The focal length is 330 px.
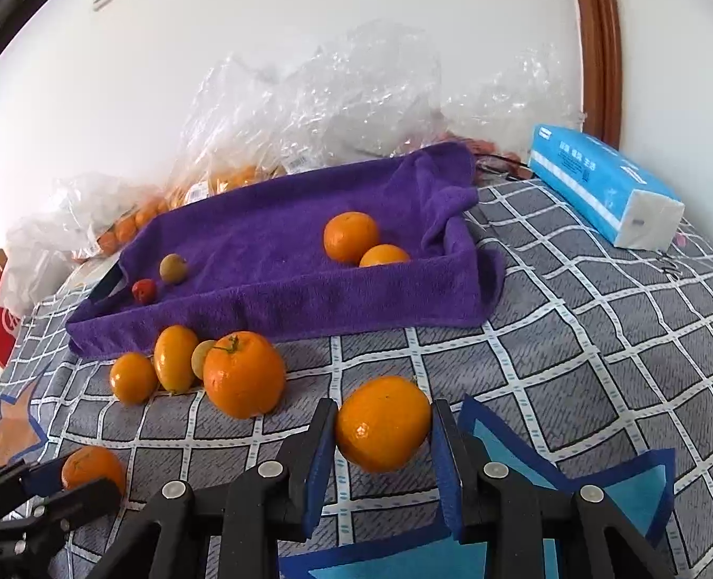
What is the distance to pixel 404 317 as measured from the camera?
0.173 meters

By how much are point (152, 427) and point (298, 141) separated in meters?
0.334

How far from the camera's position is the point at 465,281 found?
0.530 ft

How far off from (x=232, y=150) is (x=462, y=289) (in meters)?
0.391

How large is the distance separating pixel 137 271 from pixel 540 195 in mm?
406

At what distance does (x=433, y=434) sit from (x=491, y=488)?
0.036 metres

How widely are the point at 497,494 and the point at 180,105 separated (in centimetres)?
60.1

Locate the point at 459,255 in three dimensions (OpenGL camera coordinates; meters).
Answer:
(0.053, 0.018, -0.161)

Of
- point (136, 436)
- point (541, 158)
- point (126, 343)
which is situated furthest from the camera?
point (541, 158)

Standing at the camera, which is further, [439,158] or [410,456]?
[439,158]

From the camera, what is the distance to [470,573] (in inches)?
2.86

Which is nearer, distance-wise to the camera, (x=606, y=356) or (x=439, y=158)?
(x=606, y=356)

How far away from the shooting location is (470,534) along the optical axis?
55 millimetres

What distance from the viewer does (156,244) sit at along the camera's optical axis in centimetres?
33.0

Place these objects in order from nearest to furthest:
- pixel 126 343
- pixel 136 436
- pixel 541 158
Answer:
pixel 136 436 < pixel 126 343 < pixel 541 158

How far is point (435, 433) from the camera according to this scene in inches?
3.76

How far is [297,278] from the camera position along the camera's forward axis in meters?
0.173

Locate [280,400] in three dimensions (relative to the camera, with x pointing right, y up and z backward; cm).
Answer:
(-4.0, -5.5, -15.5)

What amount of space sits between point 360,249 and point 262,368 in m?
0.111

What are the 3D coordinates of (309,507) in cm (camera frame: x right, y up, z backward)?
(-1.2, -5.1, -6.4)

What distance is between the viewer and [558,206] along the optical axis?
0.776 ft

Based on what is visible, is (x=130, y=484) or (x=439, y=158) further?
(x=439, y=158)

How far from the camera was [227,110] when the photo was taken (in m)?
0.382
